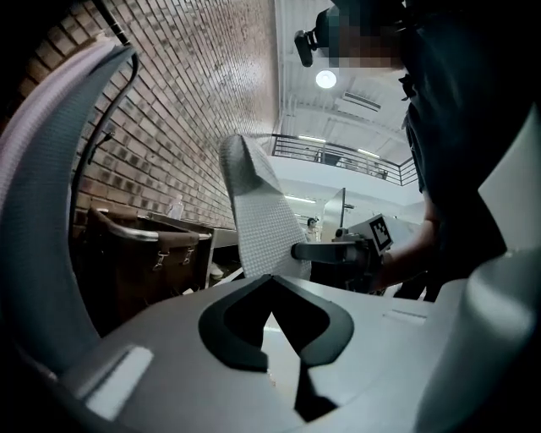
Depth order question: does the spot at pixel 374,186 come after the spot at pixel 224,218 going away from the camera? Yes.
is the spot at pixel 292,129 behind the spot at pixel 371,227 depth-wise Yes.
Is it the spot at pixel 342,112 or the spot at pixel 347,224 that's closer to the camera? The spot at pixel 347,224.
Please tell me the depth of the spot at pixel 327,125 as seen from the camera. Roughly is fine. Around 405 cm.
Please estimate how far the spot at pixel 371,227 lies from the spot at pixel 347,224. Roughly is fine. Around 244 cm.
